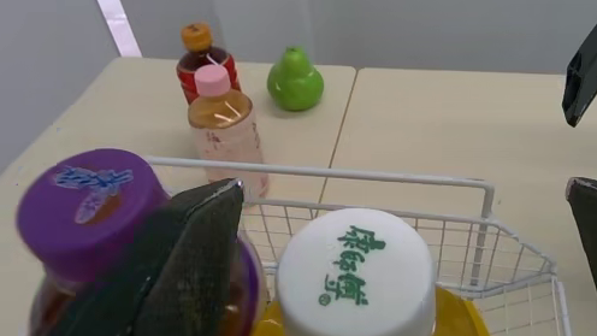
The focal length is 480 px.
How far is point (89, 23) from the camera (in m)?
0.784
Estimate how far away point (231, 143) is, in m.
0.443
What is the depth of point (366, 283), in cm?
8.6
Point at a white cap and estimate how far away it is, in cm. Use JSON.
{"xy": [355, 276], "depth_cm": 8.7}
